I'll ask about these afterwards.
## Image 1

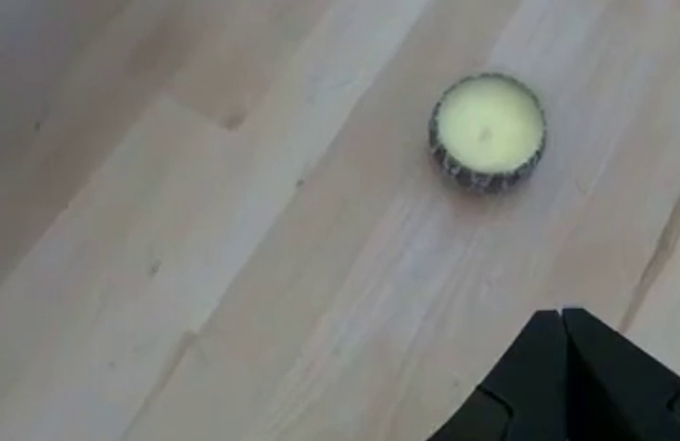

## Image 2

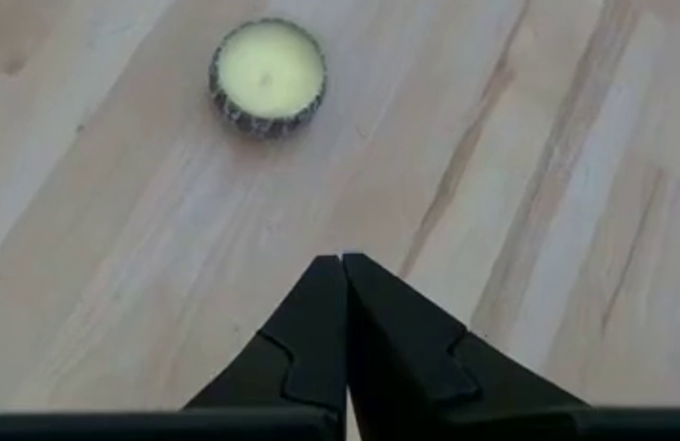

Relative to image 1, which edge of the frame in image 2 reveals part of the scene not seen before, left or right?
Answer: right
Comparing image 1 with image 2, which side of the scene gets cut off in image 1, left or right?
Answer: right
